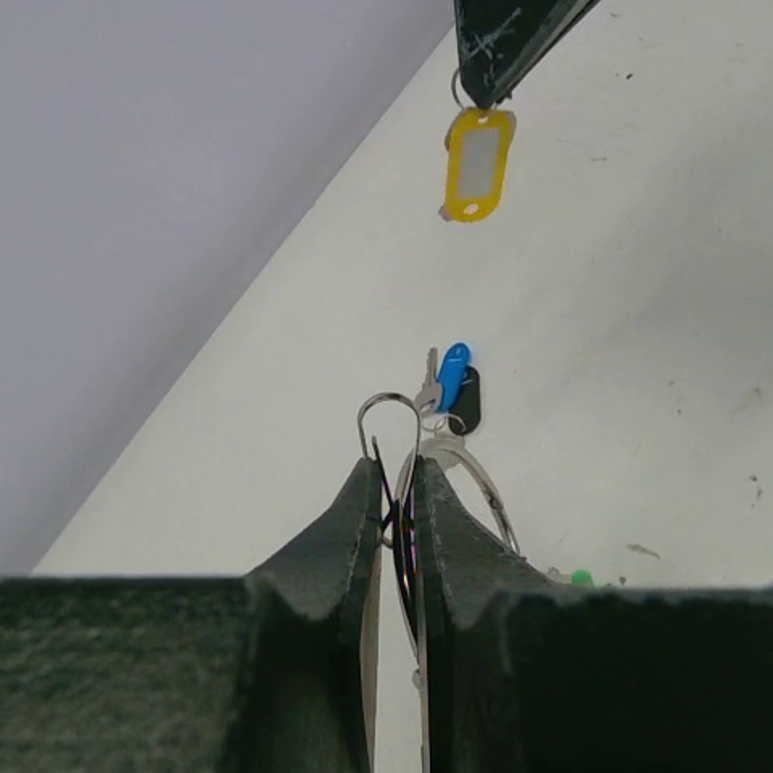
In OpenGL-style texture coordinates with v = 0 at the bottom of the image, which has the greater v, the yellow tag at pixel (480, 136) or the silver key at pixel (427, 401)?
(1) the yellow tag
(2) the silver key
1
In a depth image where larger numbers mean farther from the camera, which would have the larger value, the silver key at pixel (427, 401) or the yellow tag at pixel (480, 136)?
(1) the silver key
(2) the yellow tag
1
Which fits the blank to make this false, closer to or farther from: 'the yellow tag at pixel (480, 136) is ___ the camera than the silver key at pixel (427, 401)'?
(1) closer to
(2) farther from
2
